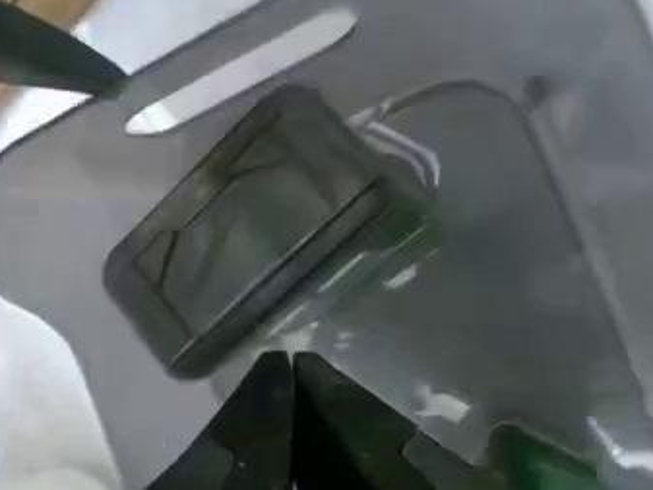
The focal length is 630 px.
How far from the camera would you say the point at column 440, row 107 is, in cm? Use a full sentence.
The range from the camera to the point at column 440, row 107 is 19.1 centimeters.
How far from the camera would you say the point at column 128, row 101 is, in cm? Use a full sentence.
The range from the camera to the point at column 128, row 101 is 21.1 centimeters.
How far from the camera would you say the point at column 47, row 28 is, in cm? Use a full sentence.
The range from the camera to the point at column 47, row 28 is 11.2 centimeters.
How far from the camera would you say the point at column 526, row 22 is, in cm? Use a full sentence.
The range from the camera to the point at column 526, row 22 is 18.6 centimeters.
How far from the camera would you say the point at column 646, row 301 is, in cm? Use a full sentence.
The range from the camera to the point at column 646, row 301 is 18.1 centimeters.
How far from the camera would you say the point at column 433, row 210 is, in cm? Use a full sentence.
The range from the camera to the point at column 433, row 210 is 19.1 centimeters.
